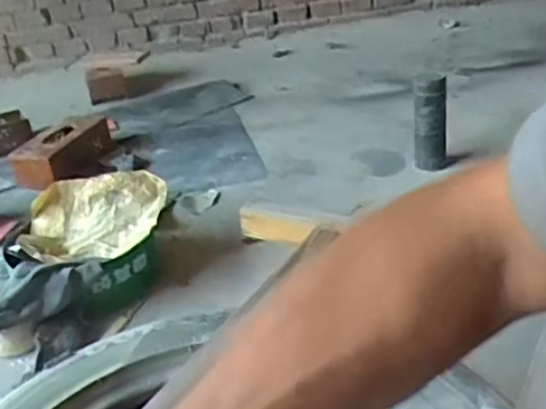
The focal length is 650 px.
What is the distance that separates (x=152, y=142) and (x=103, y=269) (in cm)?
71.9

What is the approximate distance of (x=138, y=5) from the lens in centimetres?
240.0

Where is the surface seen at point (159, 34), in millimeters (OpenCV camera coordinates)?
(-434, -652, 2466)

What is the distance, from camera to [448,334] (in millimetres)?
298

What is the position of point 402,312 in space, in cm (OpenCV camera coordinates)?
(5.7, 4.8, 29.0)

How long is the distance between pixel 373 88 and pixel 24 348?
118.9 centimetres

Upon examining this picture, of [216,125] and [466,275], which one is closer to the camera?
[466,275]

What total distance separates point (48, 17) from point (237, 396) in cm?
231.6

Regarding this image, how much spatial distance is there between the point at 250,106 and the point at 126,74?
1.841ft

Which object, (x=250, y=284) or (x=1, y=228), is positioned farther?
(x=1, y=228)

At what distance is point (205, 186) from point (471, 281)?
48.74 inches

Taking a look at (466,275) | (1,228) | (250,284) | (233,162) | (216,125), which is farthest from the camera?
(216,125)

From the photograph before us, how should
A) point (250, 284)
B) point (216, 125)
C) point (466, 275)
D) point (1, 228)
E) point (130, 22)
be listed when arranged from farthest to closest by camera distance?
point (130, 22) → point (216, 125) → point (1, 228) → point (250, 284) → point (466, 275)

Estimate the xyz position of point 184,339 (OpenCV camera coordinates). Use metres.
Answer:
(-0.098, 0.149, 0.713)

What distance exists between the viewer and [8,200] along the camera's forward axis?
142.2 centimetres

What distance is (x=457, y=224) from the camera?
0.288m

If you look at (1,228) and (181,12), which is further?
(181,12)

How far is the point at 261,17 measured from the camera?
2489 millimetres

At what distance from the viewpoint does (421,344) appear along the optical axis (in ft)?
0.973

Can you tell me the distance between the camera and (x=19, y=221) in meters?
1.416

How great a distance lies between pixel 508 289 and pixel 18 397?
0.533 meters

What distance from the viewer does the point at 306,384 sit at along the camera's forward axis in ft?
0.957

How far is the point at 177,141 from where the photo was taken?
1.689m
